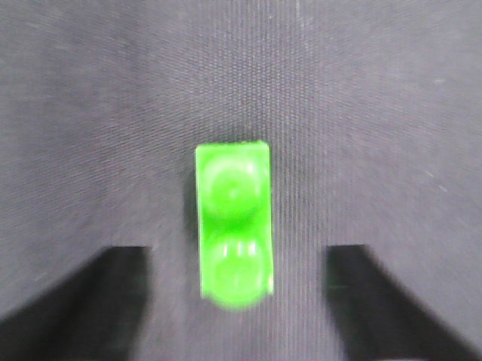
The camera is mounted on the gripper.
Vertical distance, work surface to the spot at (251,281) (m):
0.040
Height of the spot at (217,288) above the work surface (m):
0.041
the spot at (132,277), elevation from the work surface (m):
0.087
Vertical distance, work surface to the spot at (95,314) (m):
0.105
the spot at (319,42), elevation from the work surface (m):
0.000
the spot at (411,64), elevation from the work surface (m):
0.000
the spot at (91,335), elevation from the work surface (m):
0.111
